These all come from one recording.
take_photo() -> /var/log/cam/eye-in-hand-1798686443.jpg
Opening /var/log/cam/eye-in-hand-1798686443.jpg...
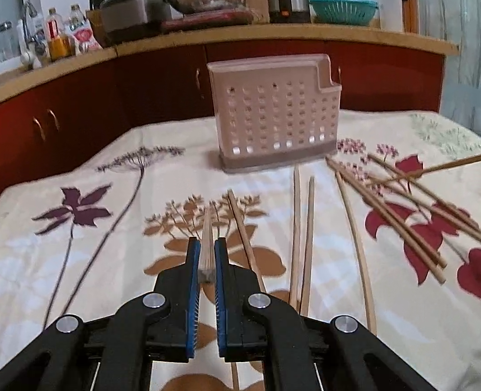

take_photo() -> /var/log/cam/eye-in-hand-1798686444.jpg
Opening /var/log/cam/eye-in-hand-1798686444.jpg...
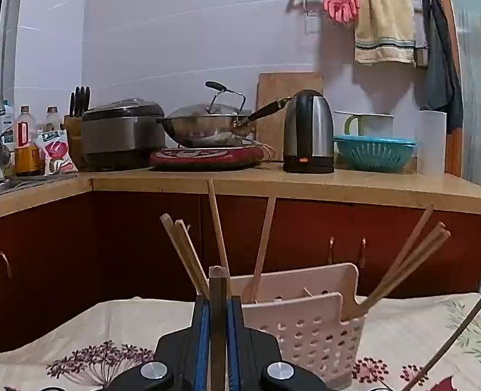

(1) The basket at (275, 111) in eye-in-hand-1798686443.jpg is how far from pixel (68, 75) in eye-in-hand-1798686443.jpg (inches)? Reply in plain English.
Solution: Straight-line distance, pixel (68, 75) in eye-in-hand-1798686443.jpg to the basket at (275, 111) in eye-in-hand-1798686443.jpg: 27.2 inches.
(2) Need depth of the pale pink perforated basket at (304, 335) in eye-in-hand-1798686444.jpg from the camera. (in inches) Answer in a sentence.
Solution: Measured from the camera, the pale pink perforated basket at (304, 335) in eye-in-hand-1798686444.jpg is 12.0 inches away.
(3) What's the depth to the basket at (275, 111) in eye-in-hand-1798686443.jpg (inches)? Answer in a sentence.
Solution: The basket at (275, 111) in eye-in-hand-1798686443.jpg is at a depth of 13.8 inches.
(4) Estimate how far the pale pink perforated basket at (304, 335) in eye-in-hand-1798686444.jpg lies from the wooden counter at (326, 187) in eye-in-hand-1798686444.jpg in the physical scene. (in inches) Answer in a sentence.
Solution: Taking depth into account, the wooden counter at (326, 187) in eye-in-hand-1798686444.jpg and the pale pink perforated basket at (304, 335) in eye-in-hand-1798686444.jpg are 17.9 inches apart.
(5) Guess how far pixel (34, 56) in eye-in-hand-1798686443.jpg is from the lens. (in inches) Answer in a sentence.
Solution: Pixel (34, 56) in eye-in-hand-1798686443.jpg lies at roughly 34.3 inches from the camera.
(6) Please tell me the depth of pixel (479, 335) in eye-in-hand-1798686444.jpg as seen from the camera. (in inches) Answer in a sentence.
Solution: The distance between the camera and pixel (479, 335) in eye-in-hand-1798686444.jpg comes out to 16.3 inches.
